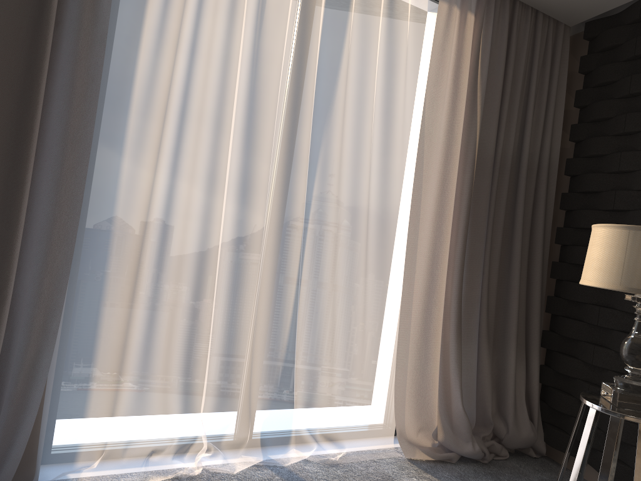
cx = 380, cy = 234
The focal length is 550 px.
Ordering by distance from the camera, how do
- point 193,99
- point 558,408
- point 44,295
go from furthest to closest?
point 558,408
point 193,99
point 44,295

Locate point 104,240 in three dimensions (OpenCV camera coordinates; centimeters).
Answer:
(-103, 2, 206)

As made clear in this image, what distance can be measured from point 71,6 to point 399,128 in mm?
1435

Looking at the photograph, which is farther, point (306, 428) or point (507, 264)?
point (507, 264)

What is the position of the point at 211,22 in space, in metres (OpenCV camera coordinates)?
(-0.67, -0.85, 2.20)

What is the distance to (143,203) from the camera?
2.08 m

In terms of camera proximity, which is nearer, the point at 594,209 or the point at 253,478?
the point at 253,478

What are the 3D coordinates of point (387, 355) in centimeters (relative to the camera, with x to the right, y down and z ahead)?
(3, 61, 279)

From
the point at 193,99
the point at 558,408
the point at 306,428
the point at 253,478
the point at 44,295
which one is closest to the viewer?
the point at 44,295

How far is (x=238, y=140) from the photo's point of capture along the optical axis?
2.36 m

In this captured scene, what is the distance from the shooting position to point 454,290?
282cm

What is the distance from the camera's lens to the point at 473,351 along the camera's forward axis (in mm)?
2908

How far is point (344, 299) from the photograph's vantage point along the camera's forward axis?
2642 millimetres

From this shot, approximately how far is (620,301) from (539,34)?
1.56 metres

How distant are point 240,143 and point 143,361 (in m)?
0.97

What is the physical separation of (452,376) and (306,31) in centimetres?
180

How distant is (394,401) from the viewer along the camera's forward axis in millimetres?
2787

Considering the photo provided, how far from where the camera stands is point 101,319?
2050 mm

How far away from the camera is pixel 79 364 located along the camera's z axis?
6.67ft

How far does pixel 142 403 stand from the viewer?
2.18m

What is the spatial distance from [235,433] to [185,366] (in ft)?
1.20

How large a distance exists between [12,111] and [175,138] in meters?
0.56

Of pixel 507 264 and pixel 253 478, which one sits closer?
pixel 253 478
